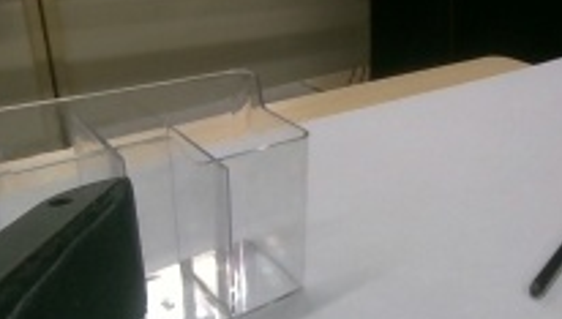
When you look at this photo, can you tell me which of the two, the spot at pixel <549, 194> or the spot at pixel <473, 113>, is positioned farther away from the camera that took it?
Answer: the spot at pixel <473, 113>
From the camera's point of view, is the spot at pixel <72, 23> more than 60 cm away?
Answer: yep
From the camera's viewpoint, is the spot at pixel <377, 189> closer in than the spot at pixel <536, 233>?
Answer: nope
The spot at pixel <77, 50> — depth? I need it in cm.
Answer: 152.9 cm
